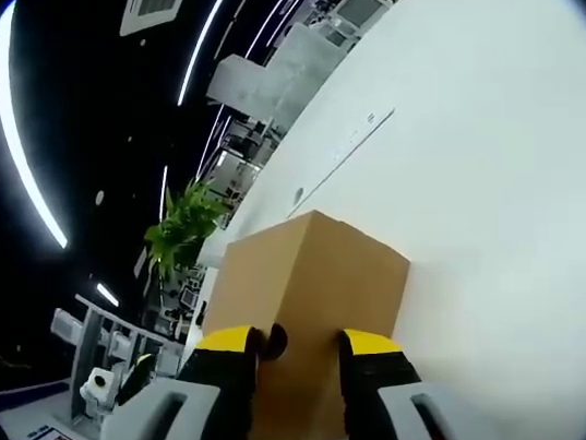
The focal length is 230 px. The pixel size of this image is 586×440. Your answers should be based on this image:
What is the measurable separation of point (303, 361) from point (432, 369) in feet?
0.272

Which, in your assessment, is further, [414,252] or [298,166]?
[298,166]

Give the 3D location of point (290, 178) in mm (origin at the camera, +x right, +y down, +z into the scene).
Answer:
(-5, -107, 584)

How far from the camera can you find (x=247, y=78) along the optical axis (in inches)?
177.48

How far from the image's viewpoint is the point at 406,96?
24.7cm

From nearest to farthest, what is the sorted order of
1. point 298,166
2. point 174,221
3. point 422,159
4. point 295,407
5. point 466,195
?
1. point 295,407
2. point 466,195
3. point 422,159
4. point 298,166
5. point 174,221

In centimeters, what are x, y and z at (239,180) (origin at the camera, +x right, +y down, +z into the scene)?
(-142.7, -105.9, 599.4)

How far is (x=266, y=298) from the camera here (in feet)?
0.407

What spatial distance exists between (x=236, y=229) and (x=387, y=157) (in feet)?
2.975

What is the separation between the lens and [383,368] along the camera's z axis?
0.231 ft

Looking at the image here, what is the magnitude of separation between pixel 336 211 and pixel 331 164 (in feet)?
0.387

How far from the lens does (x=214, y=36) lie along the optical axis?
3376 mm

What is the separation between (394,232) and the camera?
0.190m

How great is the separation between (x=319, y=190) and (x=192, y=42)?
13.449ft

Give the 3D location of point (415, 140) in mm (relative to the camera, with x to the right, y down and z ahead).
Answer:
(128, -84, 207)

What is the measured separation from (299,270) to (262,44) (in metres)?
6.132

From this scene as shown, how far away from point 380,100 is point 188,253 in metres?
0.691

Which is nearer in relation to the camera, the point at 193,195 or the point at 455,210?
the point at 455,210

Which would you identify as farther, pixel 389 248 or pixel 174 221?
pixel 174 221

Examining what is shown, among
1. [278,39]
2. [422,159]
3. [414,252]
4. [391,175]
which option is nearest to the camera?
[414,252]

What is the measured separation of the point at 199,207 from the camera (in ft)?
2.364

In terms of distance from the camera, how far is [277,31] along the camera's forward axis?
165.47 inches

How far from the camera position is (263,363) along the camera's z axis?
0.320ft
